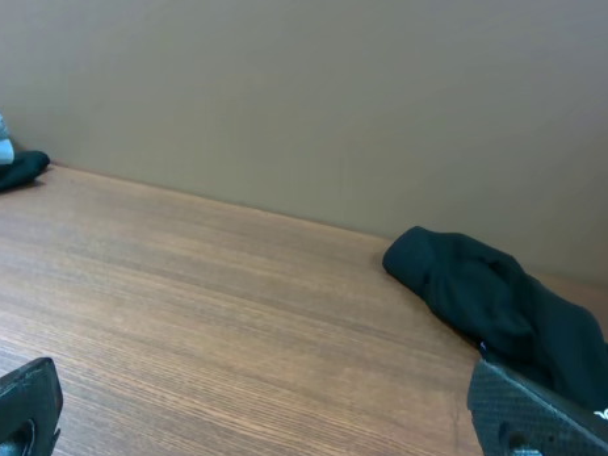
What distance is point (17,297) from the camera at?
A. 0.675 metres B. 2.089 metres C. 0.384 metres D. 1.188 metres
C.

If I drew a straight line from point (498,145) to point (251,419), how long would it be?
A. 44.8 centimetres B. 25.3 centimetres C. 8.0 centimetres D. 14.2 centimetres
A.

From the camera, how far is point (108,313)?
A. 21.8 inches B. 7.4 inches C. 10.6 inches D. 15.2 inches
D.

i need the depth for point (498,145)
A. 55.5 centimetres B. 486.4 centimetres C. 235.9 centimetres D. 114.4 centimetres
A.

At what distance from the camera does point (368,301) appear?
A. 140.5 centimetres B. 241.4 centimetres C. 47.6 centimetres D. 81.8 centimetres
C.

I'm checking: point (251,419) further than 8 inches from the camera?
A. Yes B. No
A.

